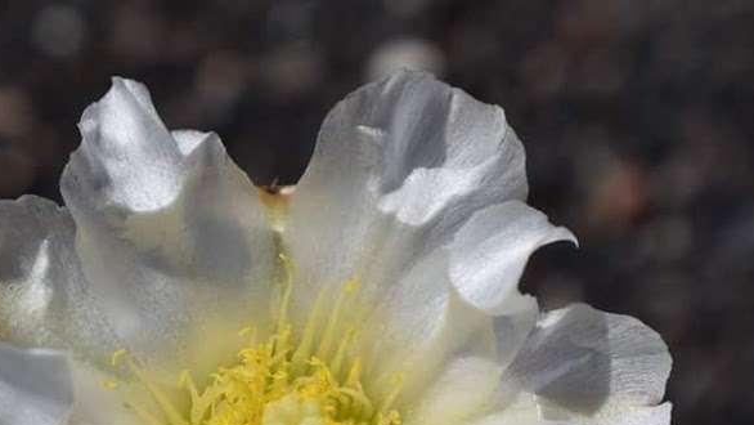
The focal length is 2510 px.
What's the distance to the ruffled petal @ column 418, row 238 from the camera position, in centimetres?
19.9 centimetres.

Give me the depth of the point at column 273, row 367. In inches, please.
8.5 inches.

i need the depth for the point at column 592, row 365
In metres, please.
0.191 metres.

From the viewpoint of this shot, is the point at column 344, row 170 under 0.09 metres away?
Nope.

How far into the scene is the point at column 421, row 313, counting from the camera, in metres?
0.207 metres.

